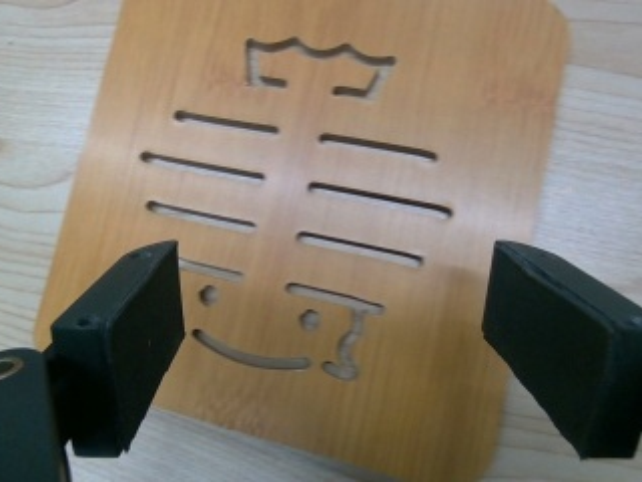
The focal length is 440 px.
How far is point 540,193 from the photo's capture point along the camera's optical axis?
126mm

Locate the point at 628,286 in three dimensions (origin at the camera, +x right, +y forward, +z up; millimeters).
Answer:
(82, 121, -12)

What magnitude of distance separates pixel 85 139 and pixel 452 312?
0.426 feet

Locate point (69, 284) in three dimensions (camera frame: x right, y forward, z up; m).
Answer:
(-0.082, 0.138, -0.014)

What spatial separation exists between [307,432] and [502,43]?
0.127m

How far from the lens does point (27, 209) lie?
0.469 feet

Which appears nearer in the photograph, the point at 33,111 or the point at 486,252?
the point at 486,252

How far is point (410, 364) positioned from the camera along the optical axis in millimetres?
123

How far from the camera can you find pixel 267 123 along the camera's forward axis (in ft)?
0.448

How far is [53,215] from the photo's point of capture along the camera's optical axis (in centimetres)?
14.2

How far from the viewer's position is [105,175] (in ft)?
0.462

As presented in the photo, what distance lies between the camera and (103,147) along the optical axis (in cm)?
14.2

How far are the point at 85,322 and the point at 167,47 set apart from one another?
0.113 m

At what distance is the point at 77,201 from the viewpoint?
0.462ft

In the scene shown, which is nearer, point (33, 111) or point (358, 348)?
point (358, 348)

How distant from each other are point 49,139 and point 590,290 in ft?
0.529
